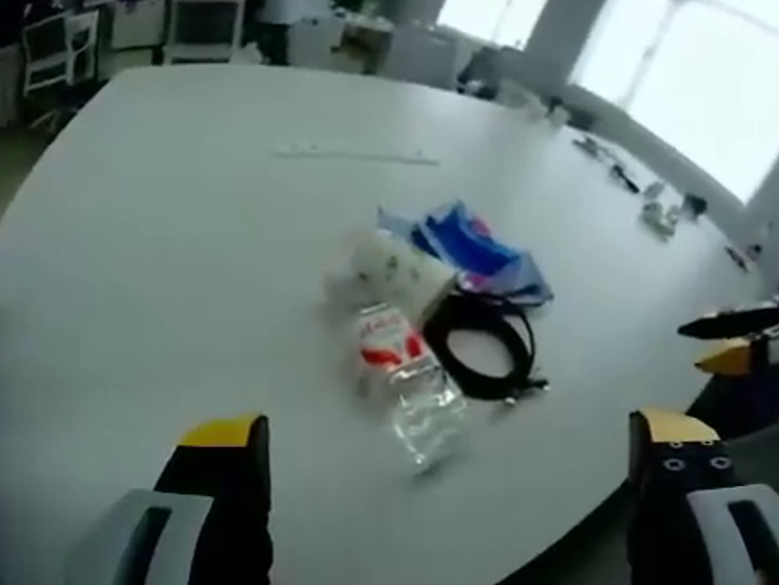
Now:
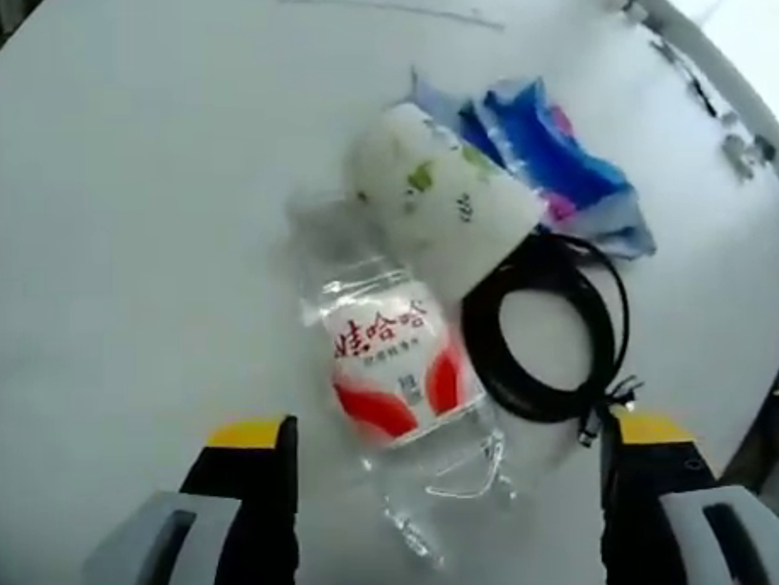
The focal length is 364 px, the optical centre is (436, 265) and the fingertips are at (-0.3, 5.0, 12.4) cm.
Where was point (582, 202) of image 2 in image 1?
[490, 273]
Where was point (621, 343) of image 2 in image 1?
[531, 353]
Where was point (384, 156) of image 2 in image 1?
[372, 253]
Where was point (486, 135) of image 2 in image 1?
[428, 243]
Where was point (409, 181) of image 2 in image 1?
[387, 265]
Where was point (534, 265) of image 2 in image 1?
[465, 315]
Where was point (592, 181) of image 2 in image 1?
[498, 260]
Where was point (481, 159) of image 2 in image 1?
[422, 252]
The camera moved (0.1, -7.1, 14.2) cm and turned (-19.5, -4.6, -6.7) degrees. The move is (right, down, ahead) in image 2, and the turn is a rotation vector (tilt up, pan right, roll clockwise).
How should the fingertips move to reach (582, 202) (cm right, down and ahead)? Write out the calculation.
Match in image 1: (490, 273)
Lens distortion: too large to triangulate
Estimated depth ~ 23.0 cm
Right of the camera ~ 9.9 cm
Down from the camera ~ -4.3 cm
From the fingertips = (right, down, depth) - fingertips = (9.9, -4.3, 23.0) - (-0.3, 5.0, 12.4) = (10.2, -9.3, 10.6) cm
Would the fingertips close on that exact spot? no
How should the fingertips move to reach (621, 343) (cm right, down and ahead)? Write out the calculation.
Match in image 1: (531, 353)
Lens distortion: large, but it mostly cancels out here
With the camera's turn undone = (531, 353) rotated by (19.5, 4.6, 6.7) degrees = (556, 240)
Parallax in y = 240 - 343 = -103 px
Pixels from centre = 240 - 265 = -25 px
Depth = (focal length * move down - pixels from centre * move ahead) / parallax = (364 * (-7.1) - (-25) * 14.2) / (-103) = (-2584.4 - (-355)) / (-103) = -2229.4 / (-103) = 21.6 cm
Right of the camera ~ 12.4 cm
Down from the camera ~ 5.2 cm
From the fingertips = (right, down, depth) - fingertips = (12.4, 5.2, 21.6) - (-0.3, 5.0, 12.4) = (12.7, 0.2, 9.2) cm
Would the fingertips close on that exact spot? no
